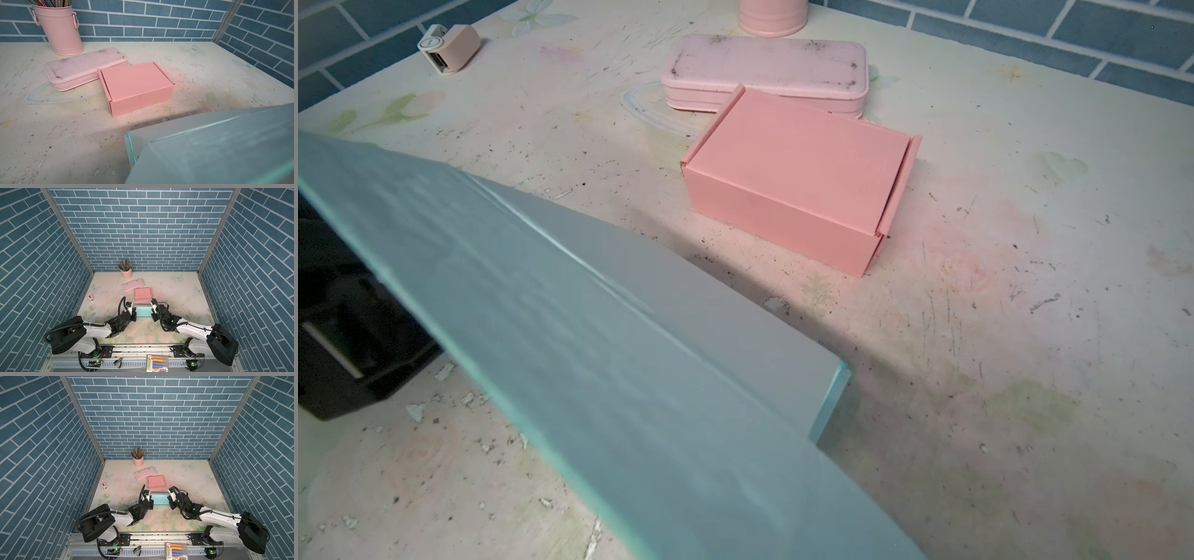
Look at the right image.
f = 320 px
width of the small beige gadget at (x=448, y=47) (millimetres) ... 64
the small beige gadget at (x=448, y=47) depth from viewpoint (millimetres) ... 371
